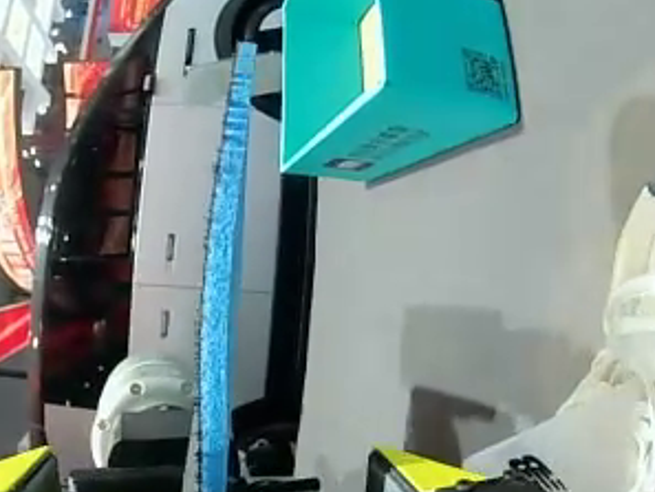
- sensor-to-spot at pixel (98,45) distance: 5.33 metres
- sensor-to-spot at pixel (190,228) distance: 2.50 metres
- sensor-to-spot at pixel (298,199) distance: 2.70 metres
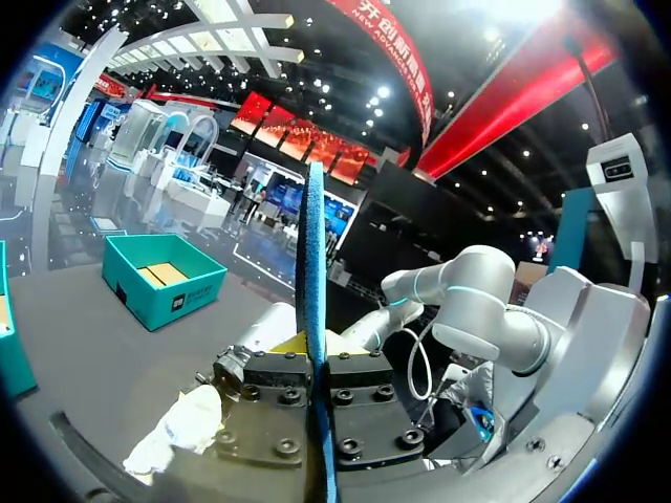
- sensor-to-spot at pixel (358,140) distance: 6.43 metres
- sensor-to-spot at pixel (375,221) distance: 2.67 metres
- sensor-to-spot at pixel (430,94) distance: 3.50 metres
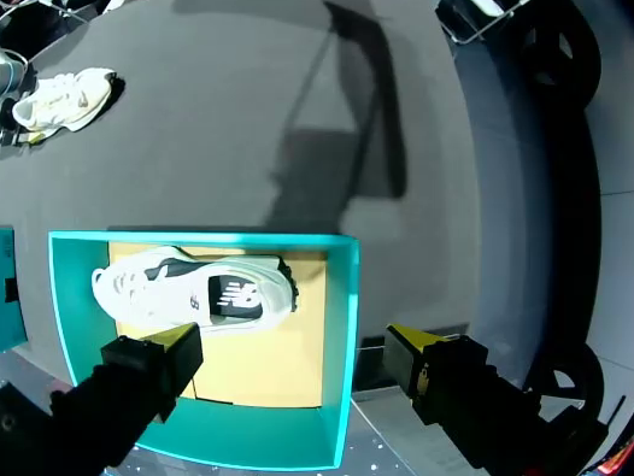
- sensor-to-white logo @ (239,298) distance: 0.30 metres
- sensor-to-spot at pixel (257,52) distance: 0.35 metres
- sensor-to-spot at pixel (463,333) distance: 0.40 metres
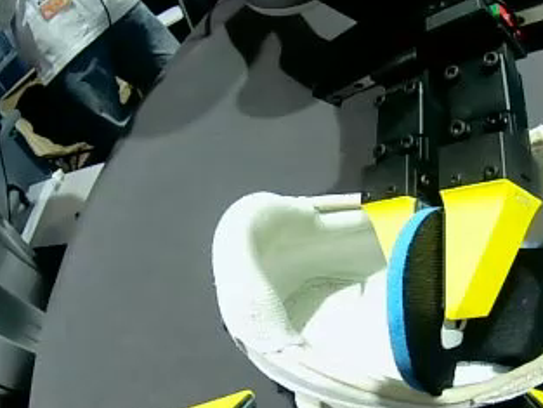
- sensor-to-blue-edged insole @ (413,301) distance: 0.08 metres
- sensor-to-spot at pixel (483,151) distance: 0.08 metres
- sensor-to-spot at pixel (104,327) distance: 0.26 metres
